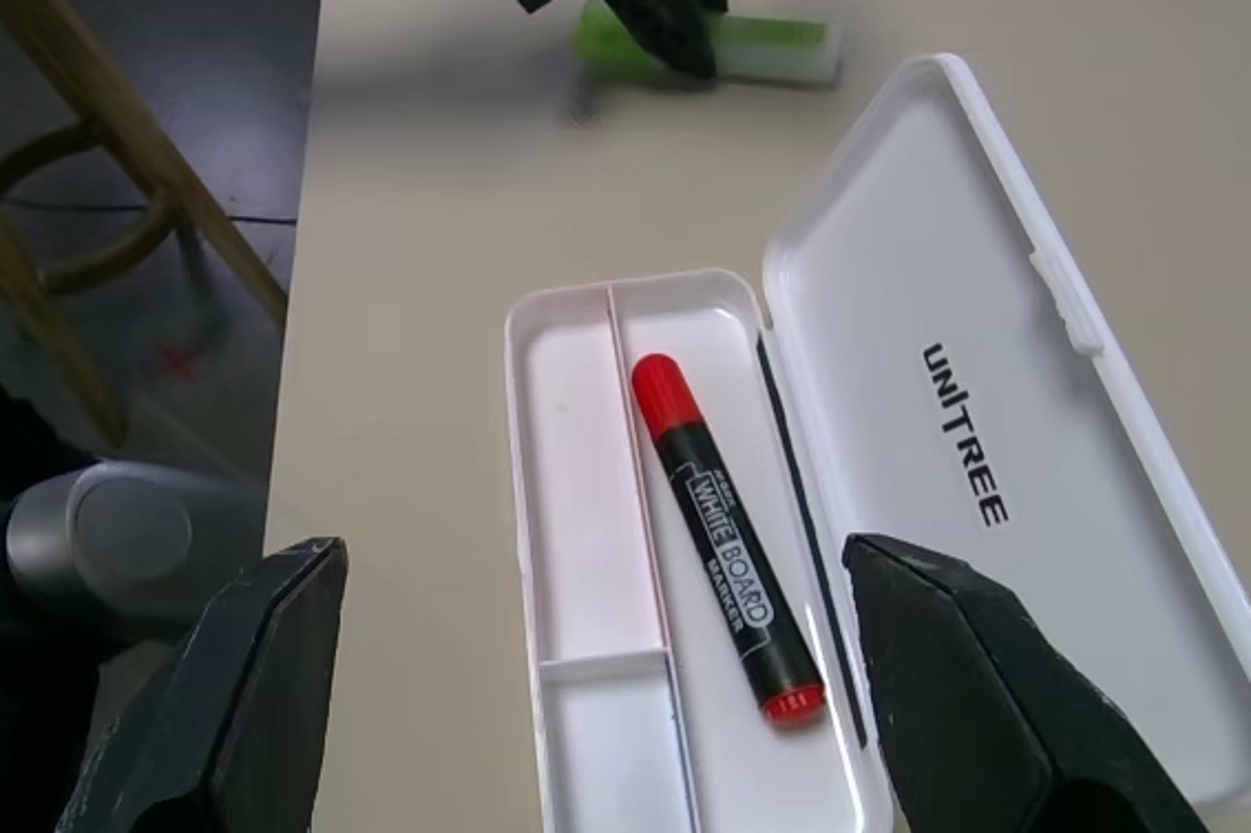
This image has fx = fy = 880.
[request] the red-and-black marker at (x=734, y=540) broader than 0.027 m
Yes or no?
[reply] no
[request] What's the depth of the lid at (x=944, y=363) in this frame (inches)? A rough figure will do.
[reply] 9 in
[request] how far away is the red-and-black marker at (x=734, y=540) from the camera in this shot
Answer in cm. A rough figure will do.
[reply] 25 cm
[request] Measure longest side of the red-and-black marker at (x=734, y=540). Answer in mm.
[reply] 125 mm
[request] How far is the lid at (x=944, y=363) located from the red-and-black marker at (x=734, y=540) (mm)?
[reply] 72 mm
